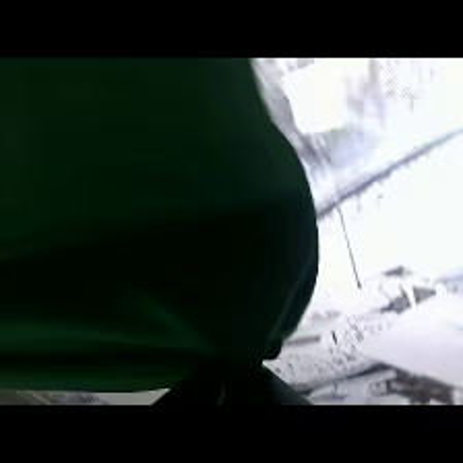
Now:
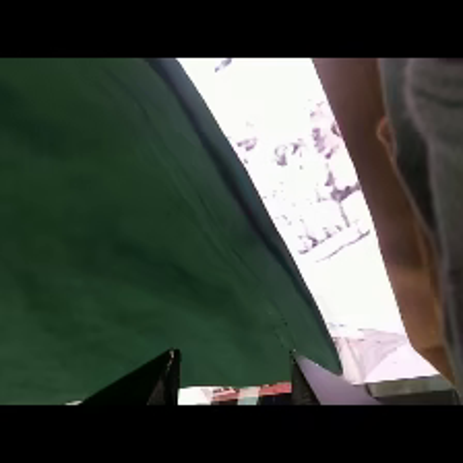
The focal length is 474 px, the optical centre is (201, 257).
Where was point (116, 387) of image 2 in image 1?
on the gripper
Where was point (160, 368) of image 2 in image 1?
on the gripper
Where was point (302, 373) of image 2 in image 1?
on the gripper
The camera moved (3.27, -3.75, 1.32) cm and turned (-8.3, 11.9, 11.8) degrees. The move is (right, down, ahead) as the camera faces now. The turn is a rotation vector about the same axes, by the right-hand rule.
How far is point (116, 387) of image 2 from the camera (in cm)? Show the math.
Match in image 1: it moves with the camera, so can't triangulate
Depth by eye ≈ 15.0 cm
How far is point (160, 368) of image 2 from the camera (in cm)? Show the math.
Match in image 1: it moves with the camera, so can't triangulate
Depth by eye ≈ 17.2 cm
